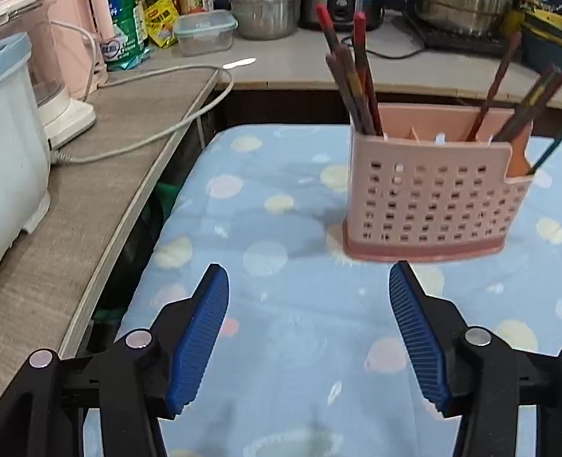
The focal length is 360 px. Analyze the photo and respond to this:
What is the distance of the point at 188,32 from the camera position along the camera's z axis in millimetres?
673

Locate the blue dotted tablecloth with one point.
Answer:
(306, 379)

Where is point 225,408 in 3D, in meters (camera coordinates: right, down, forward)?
(-0.047, 0.149, 0.264)

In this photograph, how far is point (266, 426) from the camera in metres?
0.25

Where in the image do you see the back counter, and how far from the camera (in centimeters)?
(306, 66), 64.5 centimeters

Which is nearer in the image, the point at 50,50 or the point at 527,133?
the point at 527,133

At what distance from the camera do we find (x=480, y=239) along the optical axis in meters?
0.33

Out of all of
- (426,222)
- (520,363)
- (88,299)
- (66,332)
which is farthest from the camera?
(426,222)

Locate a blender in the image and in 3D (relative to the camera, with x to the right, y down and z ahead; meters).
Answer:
(58, 72), at (-0.367, -0.232, 0.451)

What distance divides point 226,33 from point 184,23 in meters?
0.12

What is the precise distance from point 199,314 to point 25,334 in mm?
254

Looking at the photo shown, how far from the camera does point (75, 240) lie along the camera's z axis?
1.021 feet

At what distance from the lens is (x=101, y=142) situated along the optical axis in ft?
1.42

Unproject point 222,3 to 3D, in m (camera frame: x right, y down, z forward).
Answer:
(-0.216, -0.763, 1.038)

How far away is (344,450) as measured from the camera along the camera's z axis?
23.2 centimetres

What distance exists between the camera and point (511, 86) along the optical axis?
0.58 meters

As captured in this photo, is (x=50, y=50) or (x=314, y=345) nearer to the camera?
(x=314, y=345)

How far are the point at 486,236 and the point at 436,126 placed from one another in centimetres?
13.0

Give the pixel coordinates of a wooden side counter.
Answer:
(75, 217)

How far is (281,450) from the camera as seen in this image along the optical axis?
0.777ft

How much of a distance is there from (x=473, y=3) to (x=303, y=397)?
84.7 centimetres

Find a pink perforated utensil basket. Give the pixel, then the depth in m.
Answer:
(428, 199), 0.295 m
